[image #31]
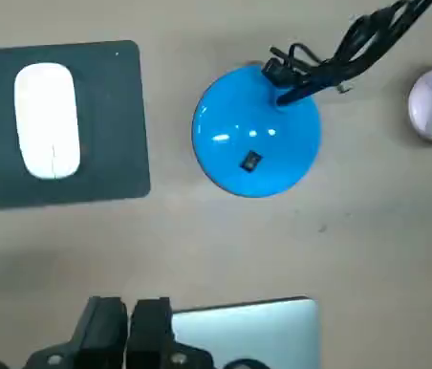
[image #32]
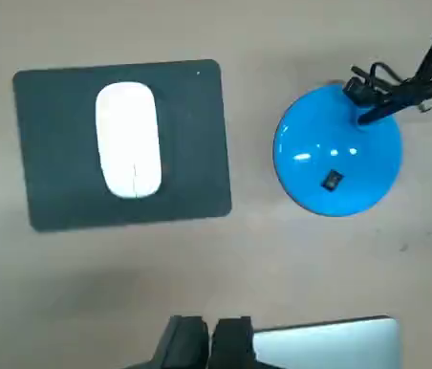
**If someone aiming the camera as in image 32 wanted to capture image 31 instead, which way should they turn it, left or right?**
right

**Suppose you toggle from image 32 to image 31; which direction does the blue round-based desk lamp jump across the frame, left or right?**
left

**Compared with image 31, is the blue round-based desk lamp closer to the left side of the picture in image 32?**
no

